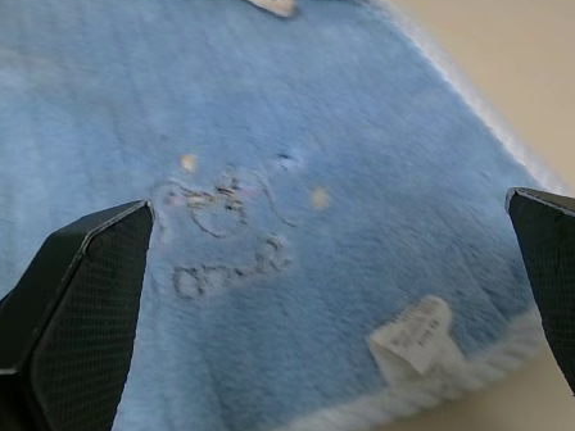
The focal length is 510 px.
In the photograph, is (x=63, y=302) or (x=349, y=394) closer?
(x=63, y=302)

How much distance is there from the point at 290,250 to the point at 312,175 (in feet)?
0.104

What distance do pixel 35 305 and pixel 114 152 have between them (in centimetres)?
11.4

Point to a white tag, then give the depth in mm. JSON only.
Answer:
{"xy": [416, 335], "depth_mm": 137}

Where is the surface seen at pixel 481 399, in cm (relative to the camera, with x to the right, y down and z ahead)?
(4.8, 4.5, 12.8)

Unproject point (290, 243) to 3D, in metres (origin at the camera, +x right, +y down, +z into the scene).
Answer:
(0.001, 0.008, 0.154)

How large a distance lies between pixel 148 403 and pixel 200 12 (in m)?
0.172

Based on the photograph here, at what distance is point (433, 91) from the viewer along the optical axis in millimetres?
210

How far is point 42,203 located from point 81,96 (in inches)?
1.90

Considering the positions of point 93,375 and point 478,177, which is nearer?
point 93,375

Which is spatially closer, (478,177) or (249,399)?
(249,399)

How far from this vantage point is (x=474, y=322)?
0.459 feet

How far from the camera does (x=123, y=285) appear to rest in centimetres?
8.5

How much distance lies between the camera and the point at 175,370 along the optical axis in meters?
0.128

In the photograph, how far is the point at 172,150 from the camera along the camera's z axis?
0.172 metres

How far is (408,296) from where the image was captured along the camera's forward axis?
0.471ft

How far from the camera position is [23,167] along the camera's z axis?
15.9 centimetres

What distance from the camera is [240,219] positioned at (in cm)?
15.8
